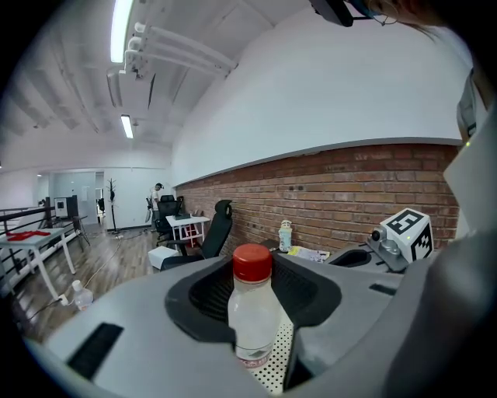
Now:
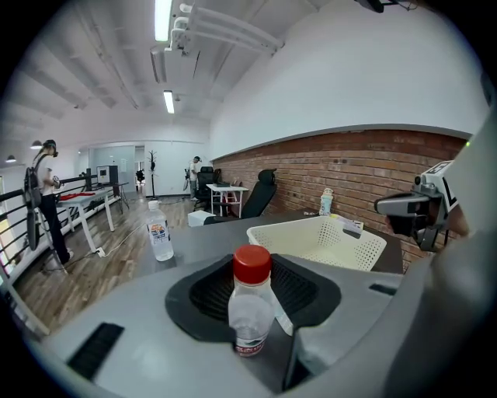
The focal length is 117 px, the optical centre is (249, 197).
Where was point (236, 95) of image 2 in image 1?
[193, 119]
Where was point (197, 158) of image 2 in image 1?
[159, 185]
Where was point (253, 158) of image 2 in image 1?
[211, 186]
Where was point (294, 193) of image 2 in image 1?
[254, 224]
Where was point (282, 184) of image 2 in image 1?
[240, 214]
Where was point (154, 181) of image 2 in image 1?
[114, 213]
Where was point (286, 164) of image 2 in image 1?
[243, 193]
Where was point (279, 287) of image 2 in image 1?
on the gripper
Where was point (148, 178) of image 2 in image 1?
[108, 209]
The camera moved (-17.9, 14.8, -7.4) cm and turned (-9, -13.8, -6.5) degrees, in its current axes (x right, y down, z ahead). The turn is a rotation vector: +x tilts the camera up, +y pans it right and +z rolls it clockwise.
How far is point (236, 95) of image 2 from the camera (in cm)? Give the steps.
Match in image 1: (193, 119)
Lens distortion: too large to triangulate
Depth by eye ≈ 200.6 cm
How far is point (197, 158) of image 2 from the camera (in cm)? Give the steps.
Match in image 1: (159, 185)
Lens distortion: too large to triangulate
Depth by eye ≈ 361.0 cm
